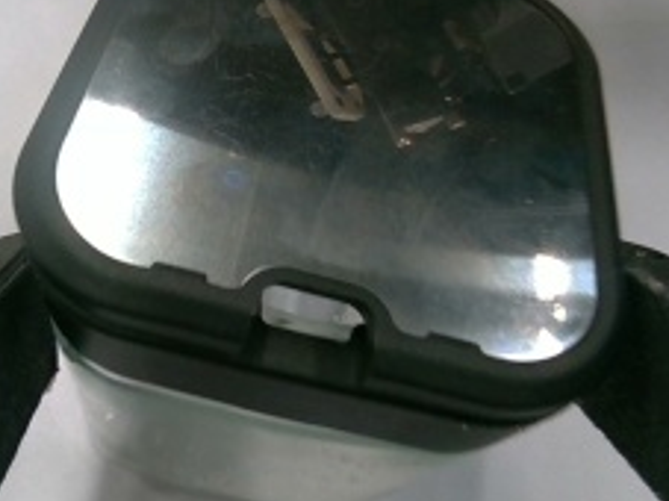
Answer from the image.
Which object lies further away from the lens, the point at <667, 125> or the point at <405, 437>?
point at <667, 125>
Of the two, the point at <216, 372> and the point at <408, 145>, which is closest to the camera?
point at <216, 372>
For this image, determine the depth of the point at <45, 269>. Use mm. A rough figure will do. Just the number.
61
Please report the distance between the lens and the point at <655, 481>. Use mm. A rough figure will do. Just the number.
86
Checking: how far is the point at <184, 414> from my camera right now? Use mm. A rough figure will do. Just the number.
78
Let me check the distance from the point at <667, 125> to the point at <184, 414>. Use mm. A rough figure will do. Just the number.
213
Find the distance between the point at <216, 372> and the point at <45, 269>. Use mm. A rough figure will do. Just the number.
21
